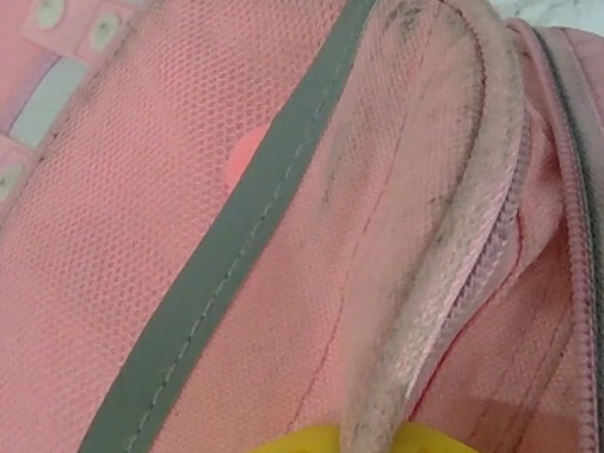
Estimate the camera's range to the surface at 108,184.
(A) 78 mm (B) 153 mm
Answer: (B) 153 mm
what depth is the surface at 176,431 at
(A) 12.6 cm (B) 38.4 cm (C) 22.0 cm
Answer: (A) 12.6 cm
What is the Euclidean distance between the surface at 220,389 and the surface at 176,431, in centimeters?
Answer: 1.2 cm
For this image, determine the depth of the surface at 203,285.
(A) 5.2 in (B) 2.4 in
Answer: (A) 5.2 in
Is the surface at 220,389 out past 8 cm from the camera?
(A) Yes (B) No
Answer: (A) Yes
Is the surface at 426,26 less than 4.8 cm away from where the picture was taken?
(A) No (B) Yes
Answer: (A) No
